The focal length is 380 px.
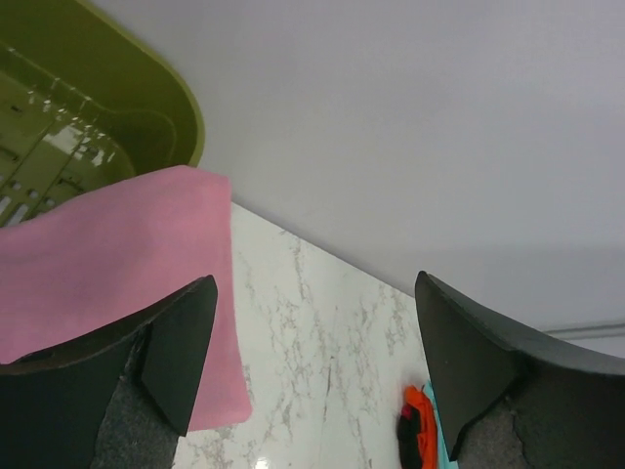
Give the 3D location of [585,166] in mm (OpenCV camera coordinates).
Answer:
(298, -77, 422)

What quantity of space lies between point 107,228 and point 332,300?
1.460 ft

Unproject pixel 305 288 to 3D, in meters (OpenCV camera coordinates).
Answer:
(-0.021, 0.085, 0.623)

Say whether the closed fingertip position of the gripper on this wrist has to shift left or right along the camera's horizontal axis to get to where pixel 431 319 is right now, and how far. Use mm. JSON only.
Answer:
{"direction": "right", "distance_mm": 40}

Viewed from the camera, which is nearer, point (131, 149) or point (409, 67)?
point (409, 67)

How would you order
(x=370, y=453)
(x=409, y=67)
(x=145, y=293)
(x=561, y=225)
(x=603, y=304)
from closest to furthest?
(x=145, y=293), (x=409, y=67), (x=561, y=225), (x=370, y=453), (x=603, y=304)

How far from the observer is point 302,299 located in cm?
61.3

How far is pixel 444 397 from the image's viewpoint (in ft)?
0.378

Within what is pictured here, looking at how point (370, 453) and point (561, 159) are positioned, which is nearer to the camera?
point (561, 159)

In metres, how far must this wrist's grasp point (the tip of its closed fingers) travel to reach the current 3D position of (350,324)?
0.540

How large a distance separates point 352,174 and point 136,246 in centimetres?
29.9

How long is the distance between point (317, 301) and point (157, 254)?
0.397 meters

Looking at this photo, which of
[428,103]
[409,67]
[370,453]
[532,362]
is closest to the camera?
[532,362]

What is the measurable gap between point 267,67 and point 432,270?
485mm

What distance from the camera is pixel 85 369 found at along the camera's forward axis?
0.067 m

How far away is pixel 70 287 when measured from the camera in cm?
23.2

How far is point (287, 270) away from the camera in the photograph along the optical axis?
60.9cm

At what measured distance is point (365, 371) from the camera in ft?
2.176

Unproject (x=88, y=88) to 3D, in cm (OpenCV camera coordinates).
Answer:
(-24.0, -15.4, 39.6)

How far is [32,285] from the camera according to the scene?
227 mm

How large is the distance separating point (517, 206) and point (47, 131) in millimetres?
569

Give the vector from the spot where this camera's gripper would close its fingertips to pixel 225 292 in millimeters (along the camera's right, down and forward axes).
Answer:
(-73, 27, 156)

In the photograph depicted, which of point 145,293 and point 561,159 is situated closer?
point 145,293

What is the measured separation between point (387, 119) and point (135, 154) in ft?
0.950

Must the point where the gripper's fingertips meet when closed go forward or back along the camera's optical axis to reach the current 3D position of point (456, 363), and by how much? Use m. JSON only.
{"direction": "back", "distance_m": 0.044}

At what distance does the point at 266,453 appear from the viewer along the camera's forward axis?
0.499 meters

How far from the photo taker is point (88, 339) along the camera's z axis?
0.282 ft
